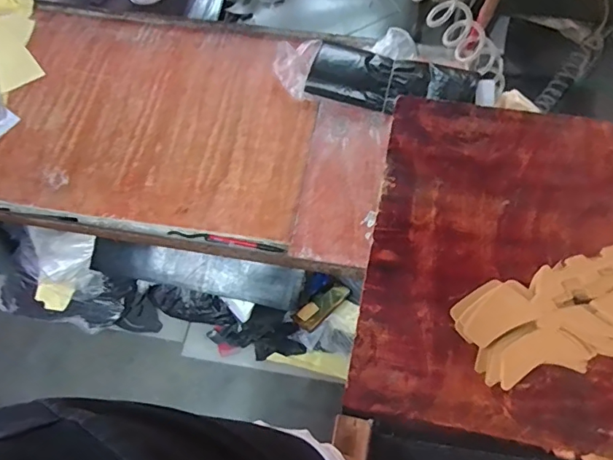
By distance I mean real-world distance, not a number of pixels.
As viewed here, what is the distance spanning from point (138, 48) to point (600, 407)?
39.47 inches

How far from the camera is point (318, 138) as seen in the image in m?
0.91

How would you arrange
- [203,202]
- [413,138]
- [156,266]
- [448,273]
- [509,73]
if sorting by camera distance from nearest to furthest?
[448,273] < [413,138] < [203,202] < [156,266] < [509,73]

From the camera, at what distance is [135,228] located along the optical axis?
2.760 feet

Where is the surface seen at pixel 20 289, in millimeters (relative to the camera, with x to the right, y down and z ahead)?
(-775, 164, 1320)

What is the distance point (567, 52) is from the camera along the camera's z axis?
6.021 feet

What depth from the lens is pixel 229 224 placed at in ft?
2.75

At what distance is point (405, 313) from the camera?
538mm

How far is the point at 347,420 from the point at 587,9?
69.93 inches

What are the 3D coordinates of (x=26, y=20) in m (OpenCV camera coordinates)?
(-0.596, -0.444, 1.066)

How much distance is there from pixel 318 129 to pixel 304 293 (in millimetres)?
506

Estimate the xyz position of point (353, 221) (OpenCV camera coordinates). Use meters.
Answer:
(0.080, -0.013, 0.832)

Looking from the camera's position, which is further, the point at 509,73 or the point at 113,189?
the point at 509,73

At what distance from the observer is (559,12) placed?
1.75 meters

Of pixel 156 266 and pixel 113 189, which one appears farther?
pixel 156 266

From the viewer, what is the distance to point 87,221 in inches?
33.25

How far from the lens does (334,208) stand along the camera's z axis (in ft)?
2.78

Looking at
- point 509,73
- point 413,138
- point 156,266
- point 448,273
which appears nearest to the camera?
point 448,273

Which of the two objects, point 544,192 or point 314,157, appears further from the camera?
point 314,157

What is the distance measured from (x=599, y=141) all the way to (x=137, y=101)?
78.8cm

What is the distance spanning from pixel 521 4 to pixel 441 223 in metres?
1.56

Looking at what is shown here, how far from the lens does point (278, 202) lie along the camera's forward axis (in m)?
0.86

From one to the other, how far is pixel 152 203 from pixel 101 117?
0.774 ft
